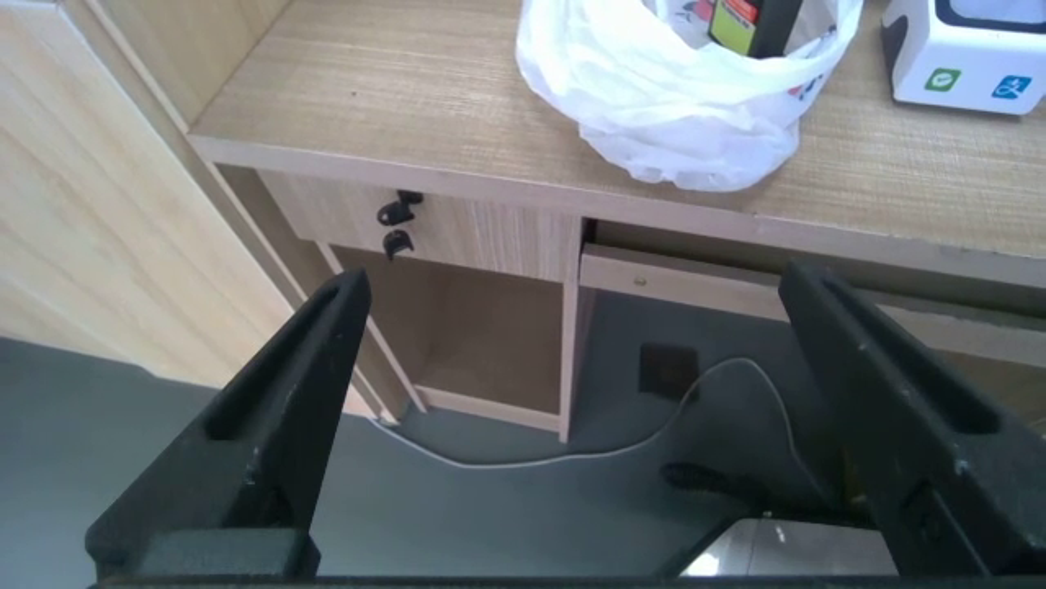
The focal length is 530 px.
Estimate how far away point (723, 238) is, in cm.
38.8
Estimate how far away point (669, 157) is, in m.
0.356
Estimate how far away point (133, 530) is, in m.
0.067
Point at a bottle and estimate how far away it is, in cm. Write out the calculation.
Position in the image: (754, 23)
Edges: (710, 29), (791, 29)
Size in pixels = 791 − 710 = 81 px
True size ≈ 6.4 cm
Distance from the camera = focal length × true size ÷ size in pixels = 530 × 6.4 ÷ 81 = 41.9 cm
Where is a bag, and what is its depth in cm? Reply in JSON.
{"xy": [688, 108], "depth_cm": 33.2}
